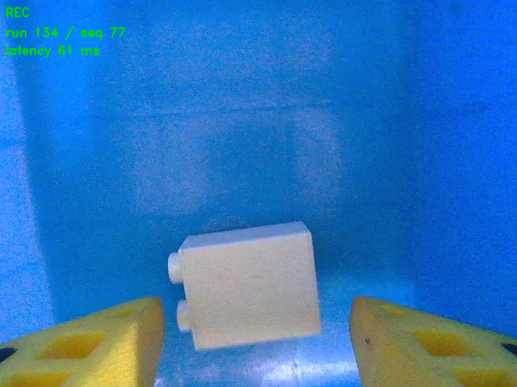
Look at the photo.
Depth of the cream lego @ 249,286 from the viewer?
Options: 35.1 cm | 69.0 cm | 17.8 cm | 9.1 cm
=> 9.1 cm
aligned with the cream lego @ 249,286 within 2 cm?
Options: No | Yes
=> Yes
